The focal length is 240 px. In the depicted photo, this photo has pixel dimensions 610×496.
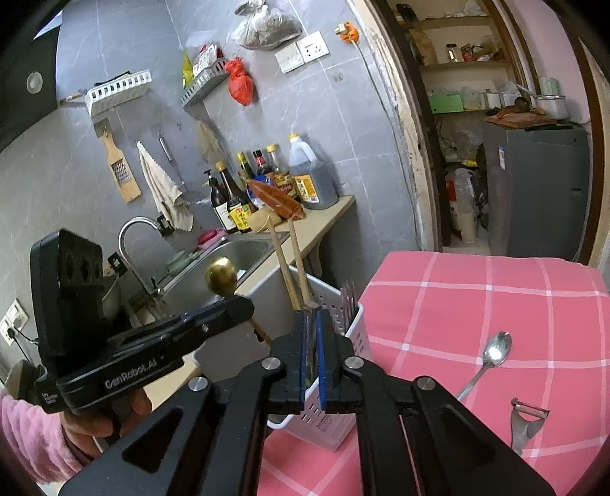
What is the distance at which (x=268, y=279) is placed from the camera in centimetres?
19.7

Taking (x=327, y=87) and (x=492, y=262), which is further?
(x=327, y=87)

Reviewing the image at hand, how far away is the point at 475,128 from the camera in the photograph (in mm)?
1213

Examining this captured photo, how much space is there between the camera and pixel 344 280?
1025 mm

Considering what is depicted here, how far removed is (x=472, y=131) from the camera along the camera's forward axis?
1.24 meters

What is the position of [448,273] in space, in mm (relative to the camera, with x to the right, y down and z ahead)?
(220, 25, 315)

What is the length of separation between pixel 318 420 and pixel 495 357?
0.683 ft

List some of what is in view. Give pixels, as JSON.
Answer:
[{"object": "peeler", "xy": [527, 422]}]

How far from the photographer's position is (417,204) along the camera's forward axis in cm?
64.9

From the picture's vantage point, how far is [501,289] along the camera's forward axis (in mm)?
239

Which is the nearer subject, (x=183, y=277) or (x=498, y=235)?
(x=183, y=277)

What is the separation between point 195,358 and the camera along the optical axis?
0.475ft

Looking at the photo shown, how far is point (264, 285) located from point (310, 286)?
0.127ft

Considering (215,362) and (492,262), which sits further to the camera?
(492,262)

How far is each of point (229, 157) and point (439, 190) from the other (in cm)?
120.6

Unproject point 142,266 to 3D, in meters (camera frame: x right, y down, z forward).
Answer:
(-0.587, 0.033, 0.693)

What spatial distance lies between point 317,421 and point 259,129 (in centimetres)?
88.1

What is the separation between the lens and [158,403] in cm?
28.6
